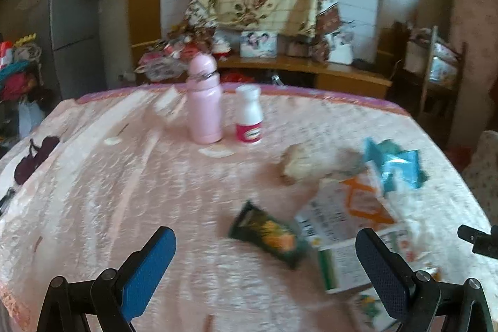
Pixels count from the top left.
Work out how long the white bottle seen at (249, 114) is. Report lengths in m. I'd guess 0.107m.
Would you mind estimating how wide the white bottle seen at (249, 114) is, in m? 0.049m, roughly.
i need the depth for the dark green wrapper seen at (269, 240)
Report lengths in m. It's 0.224m away.
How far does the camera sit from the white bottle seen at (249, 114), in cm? Estimated at 37.0cm.
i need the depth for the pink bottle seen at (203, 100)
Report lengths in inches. Roughly 13.8in.
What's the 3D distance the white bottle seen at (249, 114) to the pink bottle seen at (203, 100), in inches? Estimated: 3.3in.
